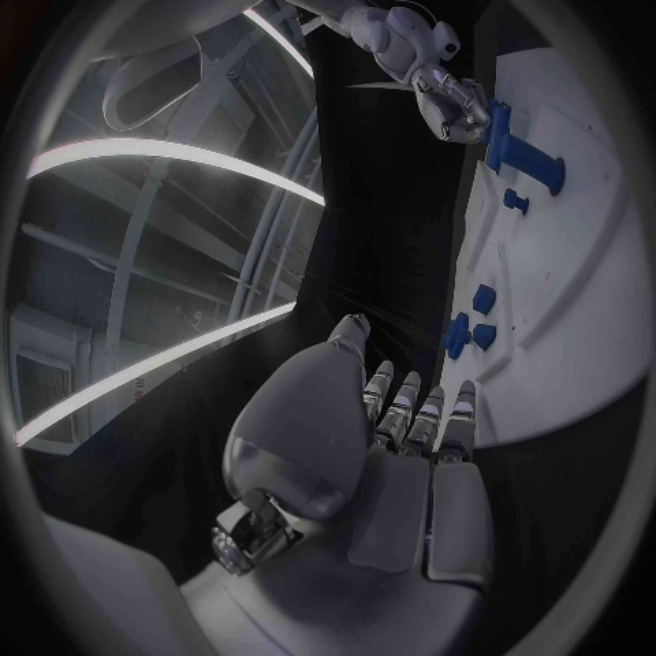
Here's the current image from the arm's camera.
[INFO] shallower of the point at [220, 249] and the point at [484, 444]: The point at [484, 444].
[INFO] depth to the point at [201, 274]: 200 cm.
[INFO] nearer item, the point at [193, 198] vs the point at [209, 380]: The point at [209, 380].
